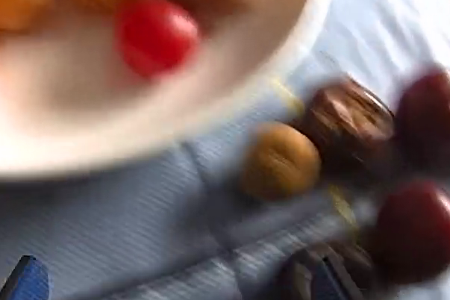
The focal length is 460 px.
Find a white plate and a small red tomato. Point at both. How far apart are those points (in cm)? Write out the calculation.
White plate: pixel (58, 106), depth ≈ 16.7 cm
Small red tomato: pixel (157, 35), depth ≈ 15.8 cm
Offset across the image ≈ 4.5 cm
Depth offset = 16.7 − 15.8 = 0.9 cm
Straight-line distance = √(offset across the image² + depth offset²) = √(4.5² + 0.9²) = 4.6 cm
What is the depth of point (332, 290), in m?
0.100
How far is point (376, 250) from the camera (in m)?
0.151
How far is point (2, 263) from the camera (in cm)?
15.0
